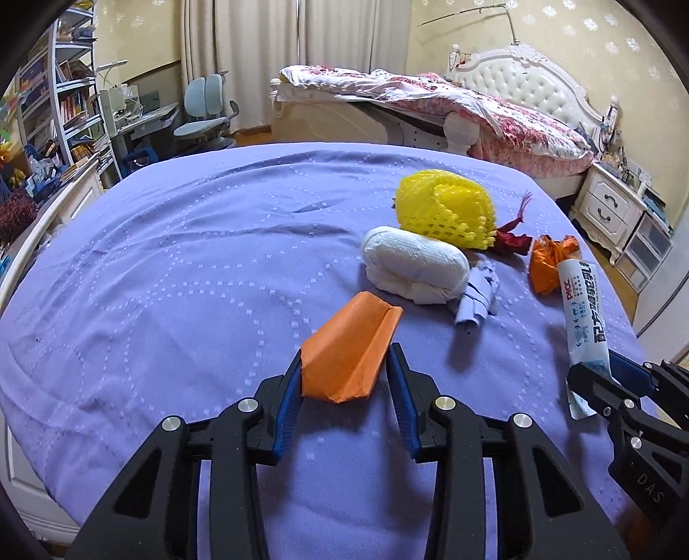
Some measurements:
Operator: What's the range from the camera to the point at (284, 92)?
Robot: I'd estimate 139 centimeters.
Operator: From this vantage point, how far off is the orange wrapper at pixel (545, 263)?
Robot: About 16 centimeters.
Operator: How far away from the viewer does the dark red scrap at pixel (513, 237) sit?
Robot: 19 centimeters.
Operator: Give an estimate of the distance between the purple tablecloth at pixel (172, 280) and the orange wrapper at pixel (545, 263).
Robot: Around 28 centimeters.
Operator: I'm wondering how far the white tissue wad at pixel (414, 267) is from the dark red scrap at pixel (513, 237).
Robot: I'd say 11 centimeters.
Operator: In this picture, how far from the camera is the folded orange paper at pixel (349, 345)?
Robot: The camera is 11 centimeters from the folded orange paper at pixel (349, 345).
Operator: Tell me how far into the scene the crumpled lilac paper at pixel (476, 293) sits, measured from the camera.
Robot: Around 14 centimeters.
